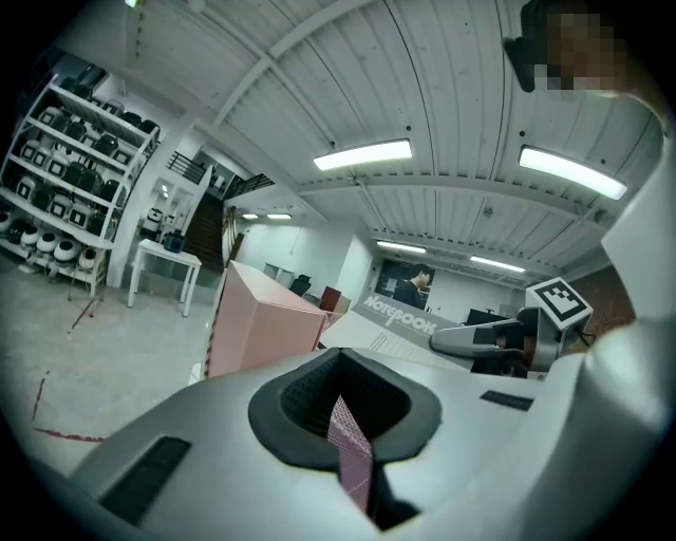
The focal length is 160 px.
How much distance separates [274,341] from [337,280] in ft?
11.22

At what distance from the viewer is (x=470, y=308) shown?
368.7 centimetres

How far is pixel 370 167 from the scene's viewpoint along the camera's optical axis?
2.06 meters

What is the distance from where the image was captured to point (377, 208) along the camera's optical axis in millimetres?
3064

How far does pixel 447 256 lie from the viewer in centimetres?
372.2

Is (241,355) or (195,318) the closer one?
(241,355)

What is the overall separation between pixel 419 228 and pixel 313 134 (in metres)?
2.71

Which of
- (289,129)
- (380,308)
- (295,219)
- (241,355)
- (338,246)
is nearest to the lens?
(241,355)

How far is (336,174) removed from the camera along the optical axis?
246.8 cm

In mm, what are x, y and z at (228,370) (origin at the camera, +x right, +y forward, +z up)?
(-88, 99, -80)

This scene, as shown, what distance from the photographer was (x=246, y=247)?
16.986 ft

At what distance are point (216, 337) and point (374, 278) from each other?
469.6 centimetres

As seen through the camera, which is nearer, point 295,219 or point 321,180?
point 321,180

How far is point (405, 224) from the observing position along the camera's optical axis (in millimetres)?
3263

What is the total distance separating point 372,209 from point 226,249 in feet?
13.40

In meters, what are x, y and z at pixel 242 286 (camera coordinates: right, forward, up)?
(-0.084, 0.125, -0.015)

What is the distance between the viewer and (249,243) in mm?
5157

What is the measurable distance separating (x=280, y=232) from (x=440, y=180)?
14.062 ft

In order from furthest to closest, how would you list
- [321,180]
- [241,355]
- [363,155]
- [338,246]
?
1. [338,246]
2. [321,180]
3. [363,155]
4. [241,355]

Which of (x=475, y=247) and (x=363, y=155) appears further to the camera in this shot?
(x=475, y=247)

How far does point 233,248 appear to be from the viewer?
3842 millimetres

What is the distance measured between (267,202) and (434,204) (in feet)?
13.77

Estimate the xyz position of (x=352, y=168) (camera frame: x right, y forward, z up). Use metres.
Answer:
(0.197, 2.197, 1.553)
